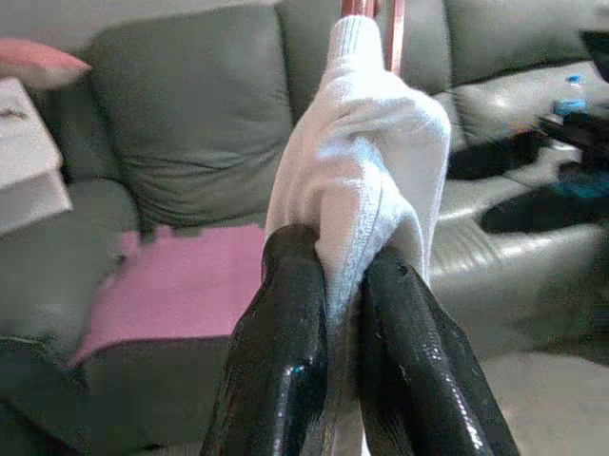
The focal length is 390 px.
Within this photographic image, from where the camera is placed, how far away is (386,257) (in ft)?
0.24

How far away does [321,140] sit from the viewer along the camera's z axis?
0.09 m

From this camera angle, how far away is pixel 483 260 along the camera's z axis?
30.98 inches

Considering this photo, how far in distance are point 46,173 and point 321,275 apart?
0.93 m

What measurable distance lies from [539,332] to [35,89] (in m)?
1.31

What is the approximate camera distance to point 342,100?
89 mm

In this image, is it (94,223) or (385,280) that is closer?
(385,280)

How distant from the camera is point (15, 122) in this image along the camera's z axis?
78.8 cm

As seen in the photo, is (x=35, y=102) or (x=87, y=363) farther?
(x=35, y=102)

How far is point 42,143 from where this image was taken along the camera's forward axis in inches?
31.64

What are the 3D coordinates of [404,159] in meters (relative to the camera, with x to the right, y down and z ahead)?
(0.023, -0.016, 0.091)

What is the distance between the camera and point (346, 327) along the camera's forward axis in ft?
0.24

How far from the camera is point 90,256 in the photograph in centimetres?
82.6

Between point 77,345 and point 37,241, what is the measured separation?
274 mm

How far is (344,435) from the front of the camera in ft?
0.26

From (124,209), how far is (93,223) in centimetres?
10.7

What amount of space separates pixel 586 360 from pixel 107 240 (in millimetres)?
1185

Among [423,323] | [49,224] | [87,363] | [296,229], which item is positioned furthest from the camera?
[49,224]

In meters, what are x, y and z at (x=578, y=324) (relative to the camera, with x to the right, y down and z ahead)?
(0.668, 0.243, 0.939)

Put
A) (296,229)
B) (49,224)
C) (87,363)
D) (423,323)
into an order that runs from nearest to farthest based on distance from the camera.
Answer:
1. (423,323)
2. (296,229)
3. (87,363)
4. (49,224)

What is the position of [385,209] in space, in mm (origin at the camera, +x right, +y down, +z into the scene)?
(16, -3, 76)

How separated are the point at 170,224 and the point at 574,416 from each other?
104.7 cm

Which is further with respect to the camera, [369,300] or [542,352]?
[542,352]
